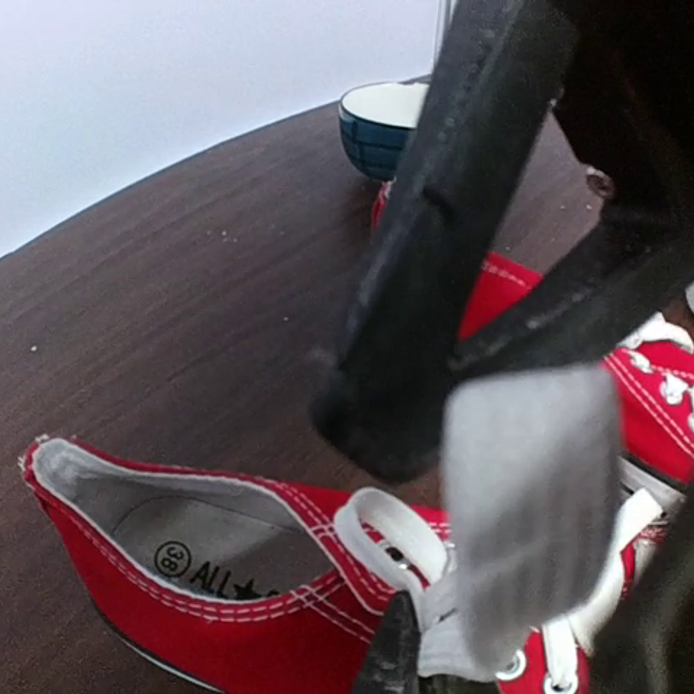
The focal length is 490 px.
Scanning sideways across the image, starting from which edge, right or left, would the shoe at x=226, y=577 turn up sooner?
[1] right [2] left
[2]
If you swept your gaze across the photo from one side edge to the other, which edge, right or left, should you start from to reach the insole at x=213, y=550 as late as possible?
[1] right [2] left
[1]
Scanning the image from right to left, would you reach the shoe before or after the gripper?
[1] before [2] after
[2]
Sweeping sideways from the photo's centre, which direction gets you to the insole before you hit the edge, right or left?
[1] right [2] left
[2]
